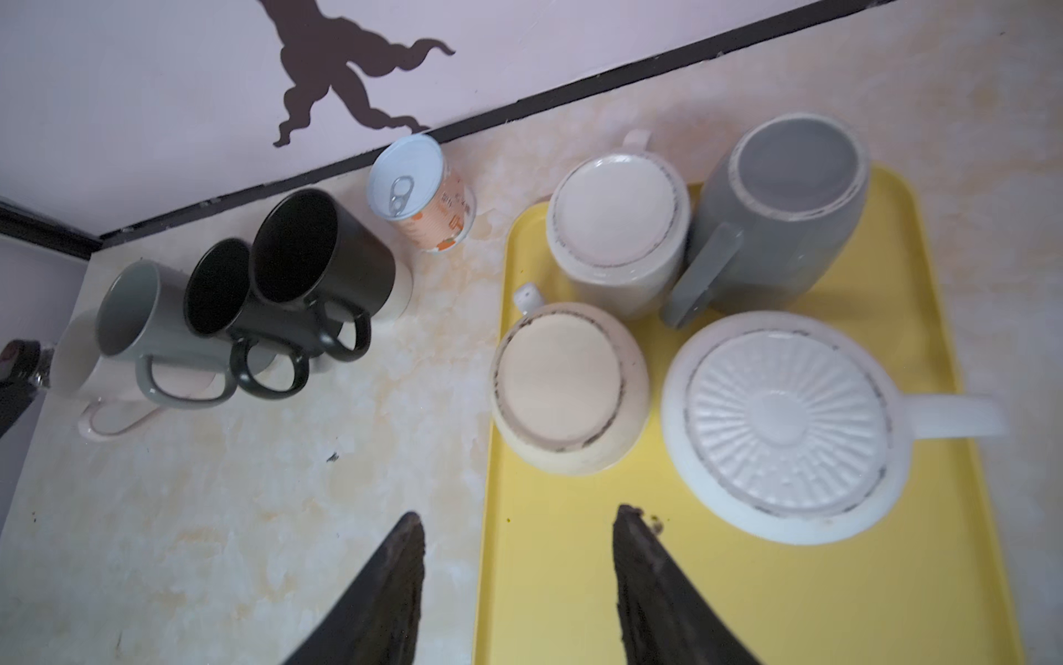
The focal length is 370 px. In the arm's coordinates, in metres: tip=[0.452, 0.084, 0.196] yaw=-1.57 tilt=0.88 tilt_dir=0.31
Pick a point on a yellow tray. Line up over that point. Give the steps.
Yellow tray: pixel (898, 594)
Spot straight below the gripper: (604, 486)
Gap right in the picture ~ 0.146 m
Gap up in the picture ~ -0.047 m
Picture right, in the arm's axes = (cos(yaw), sin(yaw)) = (cos(-1.57), sin(-1.57)) = (0.001, -1.000)
Picture up, in the arm's axes = (-sin(yaw), cos(yaw)) = (1.000, 0.001)
Move = gap right * picture right + gap up * picture up = 0.146 * (0.001, -1.000) + (-0.047) * (1.000, 0.001) = (-0.047, -0.146) m
Target = tip + move = (0.452, 0.084) + (-0.047, -0.146) = (0.405, -0.062) m
Length of the move = sqrt((-0.047)**2 + (-0.146)**2) = 0.153 m
Already lined up (within 0.02 m)? 0.153 >= 0.02, so no
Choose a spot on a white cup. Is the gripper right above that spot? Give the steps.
White cup: pixel (618, 215)
Spot straight below the gripper: (604, 486)
Gap right in the picture ~ 0.031 m
Gap up in the picture ~ 0.137 m
Picture right, in the arm's axes = (cos(yaw), sin(yaw)) = (cos(-1.57), sin(-1.57)) = (0.001, -1.000)
Picture up, in the arm's axes = (-sin(yaw), cos(yaw)) = (1.000, 0.001)
Move = gap right * picture right + gap up * picture up = 0.031 * (0.001, -1.000) + 0.137 * (1.000, 0.001) = (0.137, -0.031) m
Target = tip + move = (0.452, 0.084) + (0.137, -0.031) = (0.589, 0.053) m
Length of the move = sqrt(0.137**2 + (-0.031)**2) = 0.140 m
Lined up (within 0.02 m)? 0.140 >= 0.02, so no
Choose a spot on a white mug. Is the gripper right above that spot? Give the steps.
White mug: pixel (108, 384)
Spot straight below the gripper: (604, 486)
Gap right in the picture ~ -0.424 m
Gap up in the picture ~ 0.077 m
Picture right, in the arm's axes = (cos(yaw), sin(yaw)) = (cos(-1.57), sin(-1.57)) = (0.001, -1.000)
Picture up, in the arm's axes = (-sin(yaw), cos(yaw)) = (1.000, 0.001)
Move = gap right * picture right + gap up * picture up = -0.424 * (0.001, -1.000) + 0.077 * (1.000, 0.001) = (0.077, 0.424) m
Target = tip + move = (0.452, 0.084) + (0.077, 0.424) = (0.529, 0.508) m
Length of the move = sqrt(0.077**2 + 0.424**2) = 0.431 m
Lined up (within 0.02 m)? 0.431 >= 0.02, so no
